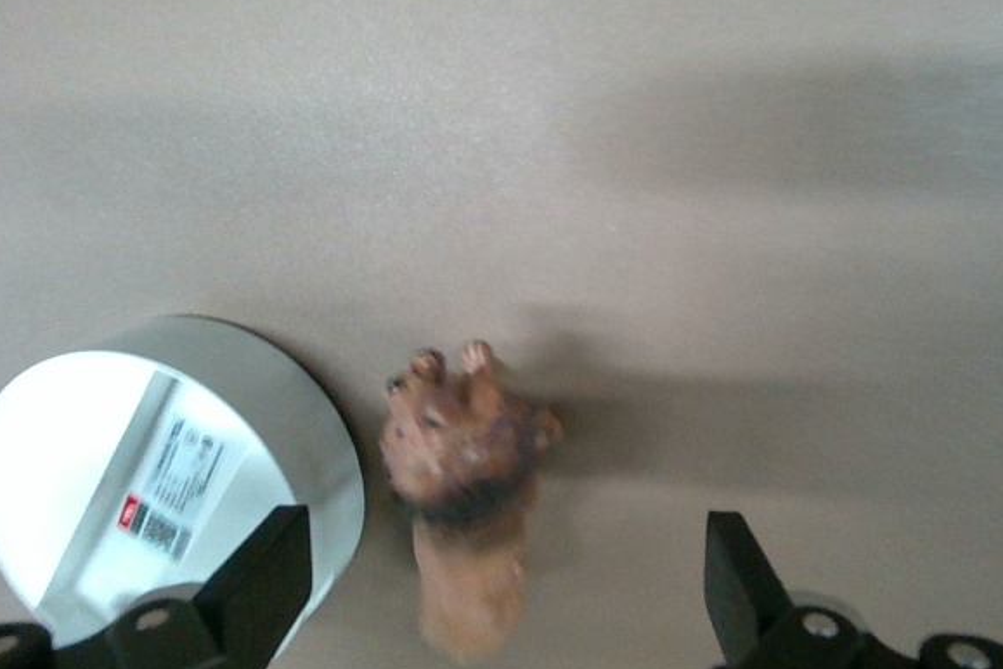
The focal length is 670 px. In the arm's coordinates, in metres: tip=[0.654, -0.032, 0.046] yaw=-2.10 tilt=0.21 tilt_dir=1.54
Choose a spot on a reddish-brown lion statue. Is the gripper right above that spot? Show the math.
Reddish-brown lion statue: pixel (461, 500)
Spot straight below the gripper: (508, 550)
Error right in the picture ≈ -0.005 m
Error up in the picture ≈ 0.023 m
Picture right, in the arm's axes = (cos(yaw), sin(yaw)) = (cos(-2.10), sin(-2.10)) = (-0.505, -0.863)
Picture up, in the arm's axes = (-sin(yaw), cos(yaw)) = (0.863, -0.505)
Move = error right × picture right + error up × picture up = -0.005 × (-0.505, -0.863) + 0.023 × (0.863, -0.505) = (0.022, -0.007) m
Goal = tip + move = (0.654, -0.032) + (0.022, -0.007) = (0.676, -0.039) m
Distance to move = √(0.022² + (-0.007)²) = 0.023 m
Lined up (within 0.02 m)? 0.023 ≥ 0.02, so no
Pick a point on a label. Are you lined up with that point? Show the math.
Label: pixel (167, 480)
Spot straight below the gripper: (508, 550)
Error right in the picture ≈ -0.115 m
Error up in the picture ≈ 0.000 m
Picture right, in the arm's axes = (cos(yaw), sin(yaw)) = (cos(-2.10), sin(-2.10)) = (-0.505, -0.863)
Picture up, in the arm's axes = (-sin(yaw), cos(yaw)) = (0.863, -0.505)
Move = error right × picture right + error up × picture up = -0.115 × (-0.505, -0.863) + 0.000 × (0.863, -0.505) = (0.058, 0.099) m
Goal = tip + move = (0.654, -0.032) + (0.058, 0.099) = (0.712, 0.067) m
Distance to move = √(0.058² + 0.099²) = 0.115 m
Lined up (within 0.02 m)? 0.115 ≥ 0.02, so no
